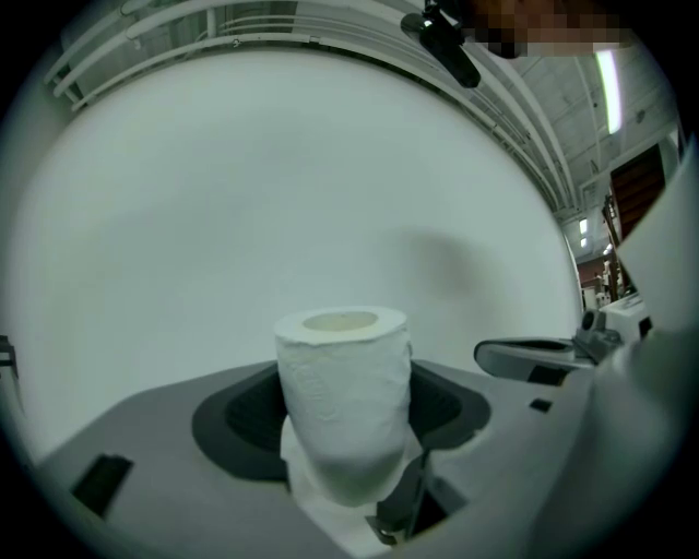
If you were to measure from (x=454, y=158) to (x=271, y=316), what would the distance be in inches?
22.80

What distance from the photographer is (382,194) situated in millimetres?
227

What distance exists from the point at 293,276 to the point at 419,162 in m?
0.345

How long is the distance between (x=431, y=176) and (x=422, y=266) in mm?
221

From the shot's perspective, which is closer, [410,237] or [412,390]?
[412,390]

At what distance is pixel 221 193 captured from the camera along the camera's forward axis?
15.5cm

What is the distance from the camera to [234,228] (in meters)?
0.152

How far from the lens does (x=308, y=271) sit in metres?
0.168

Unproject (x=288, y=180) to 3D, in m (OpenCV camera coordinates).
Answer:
(-0.077, -0.127, 0.185)

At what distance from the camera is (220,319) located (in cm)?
13.1

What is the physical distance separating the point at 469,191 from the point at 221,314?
53.3 centimetres

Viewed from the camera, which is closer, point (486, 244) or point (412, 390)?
point (412, 390)

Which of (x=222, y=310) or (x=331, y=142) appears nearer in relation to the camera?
(x=222, y=310)

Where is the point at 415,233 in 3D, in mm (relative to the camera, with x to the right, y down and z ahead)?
(98, -70, 229)

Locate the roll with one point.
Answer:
(344, 393)

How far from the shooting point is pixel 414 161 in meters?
0.282

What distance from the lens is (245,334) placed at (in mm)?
135

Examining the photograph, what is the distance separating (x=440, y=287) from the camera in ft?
0.728
